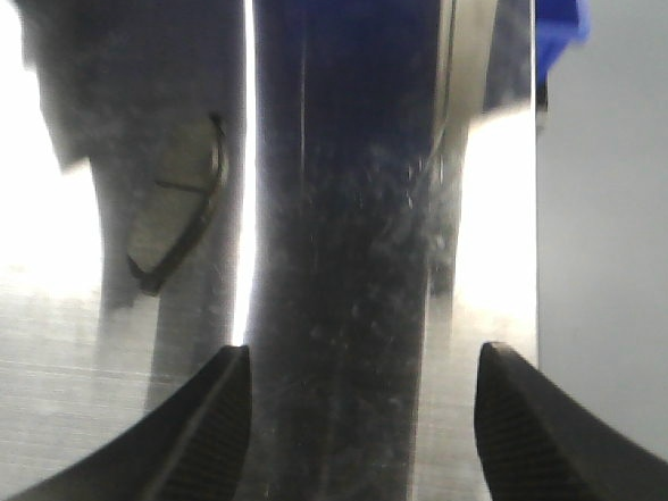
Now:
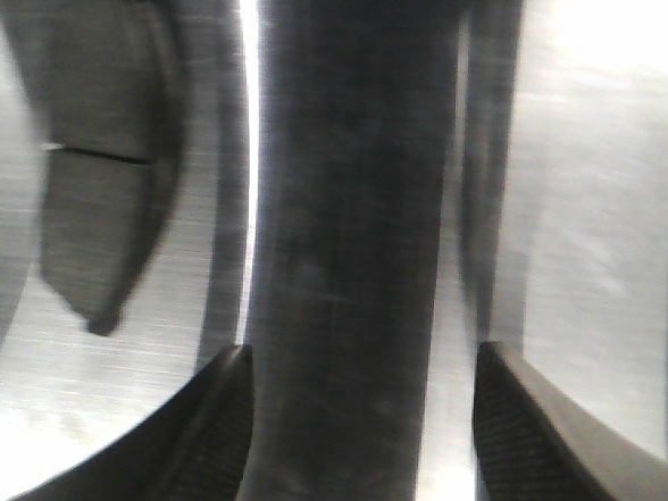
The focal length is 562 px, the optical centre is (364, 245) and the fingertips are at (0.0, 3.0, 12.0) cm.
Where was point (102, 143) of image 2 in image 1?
[184, 181]
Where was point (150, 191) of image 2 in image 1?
[202, 207]
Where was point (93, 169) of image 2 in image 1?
[175, 193]
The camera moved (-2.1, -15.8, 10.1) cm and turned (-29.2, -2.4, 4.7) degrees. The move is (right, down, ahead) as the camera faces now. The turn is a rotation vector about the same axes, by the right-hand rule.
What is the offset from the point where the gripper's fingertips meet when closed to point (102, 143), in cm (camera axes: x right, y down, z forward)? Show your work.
In image 1: (184, 181)
Lens distortion: small
Without the rotation = (184, 181) rotated by (29.2, 2.4, -4.7) degrees = (156, -135)
Parallax in y = -135 − 143 = -278 px
Pixels from centre = -135 − 245 = -380 px
Depth = (focal length × move down − pixels from centre × move ahead) / parallax = (562 × (-15.8) − (-380) × 10.1) / (-278) = (-8879.6 − (-3838)) / (-278) = -5041.6 / (-278) = 18.1 cm
Right of the camera = (x − centre x) × depth / focal length = (102 − 364) × 18.1 / 562 = -8.4 cm
Down from the camera = (y − centre y) × depth / focal length = (143 − 245) × 18.1 / 562 = -3.3 cm
From the fingertips = (right, down, depth) − fingertips = (-8.4, -3.3, 18.1) − (0.0, 3.0, 12.0) = (-8.4, -6.3, 6.1) cm
Between the fingers? no
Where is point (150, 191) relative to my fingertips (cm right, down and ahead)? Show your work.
In image 1: (202, 207)
Lens distortion: small
Without the rotation = (202, 207) rotated by (29.2, 2.4, -4.7) degrees = (185, -101)
Parallax in y = -101 − 191 = -292 px
Pixels from centre = -101 − 245 = -346 px
Depth = (focal length × move down − pixels from centre × move ahead) / parallax = (562 × (-15.8) − (-346) × 10.1) / (-292) = (-8879.6 − (-3494.6)) / (-292) = -5385 / (-292) = 18.4 cm
Right of the camera = (x − centre x) × depth / focal length = (150 − 364) × 18.4 / 562 = -7.0 cm
Down from the camera = (y − centre y) × depth / focal length = (191 − 245) × 18.4 / 562 = -1.8 cm
From the fingertips = (right, down, depth) − fingertips = (-7.0, -1.8, 18.4) − (0.0, 3.0, 12.0) = (-7.0, -4.8, 6.4) cm
Between the fingers? no
